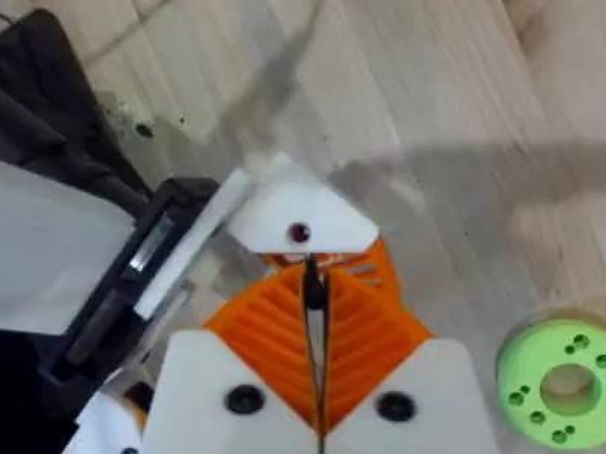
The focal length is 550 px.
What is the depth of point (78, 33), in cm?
41.4
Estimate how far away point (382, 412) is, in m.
0.14
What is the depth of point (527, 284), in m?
0.38
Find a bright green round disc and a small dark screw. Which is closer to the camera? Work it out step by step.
Bright green round disc: pixel (572, 411), depth ≈ 36.8 cm
Small dark screw: pixel (244, 399), depth ≈ 14.6 cm
Comparison: 14.6 < 36.8
Closer: small dark screw
